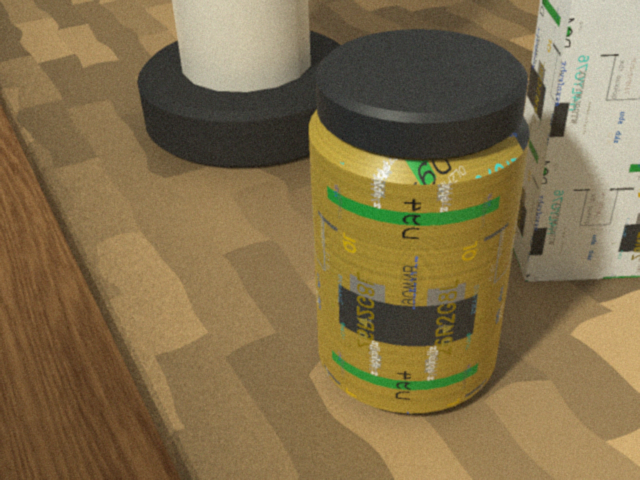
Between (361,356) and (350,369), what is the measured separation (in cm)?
1.1

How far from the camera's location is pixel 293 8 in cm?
40.9

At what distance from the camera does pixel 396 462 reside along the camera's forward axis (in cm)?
26.5

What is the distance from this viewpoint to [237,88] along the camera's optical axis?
0.420m

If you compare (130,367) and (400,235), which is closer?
(400,235)

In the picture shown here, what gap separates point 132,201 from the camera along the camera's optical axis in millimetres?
401

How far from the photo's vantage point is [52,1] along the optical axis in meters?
0.650

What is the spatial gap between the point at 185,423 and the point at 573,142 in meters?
0.181

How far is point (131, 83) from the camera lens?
51.6 centimetres

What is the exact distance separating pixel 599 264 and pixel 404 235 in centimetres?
14.3

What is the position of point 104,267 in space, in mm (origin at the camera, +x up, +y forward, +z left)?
(-13, 357, 100)

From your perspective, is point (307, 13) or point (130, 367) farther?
point (307, 13)

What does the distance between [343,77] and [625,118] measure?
0.412 feet

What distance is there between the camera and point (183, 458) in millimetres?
272

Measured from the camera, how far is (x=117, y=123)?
1.544 feet

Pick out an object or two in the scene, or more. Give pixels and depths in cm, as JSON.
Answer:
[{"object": "jar", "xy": [415, 213], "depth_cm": 22.3}]

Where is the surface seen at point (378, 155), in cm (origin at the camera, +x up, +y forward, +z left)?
(2.4, 22.1, -1.7)

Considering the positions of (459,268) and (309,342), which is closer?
(459,268)
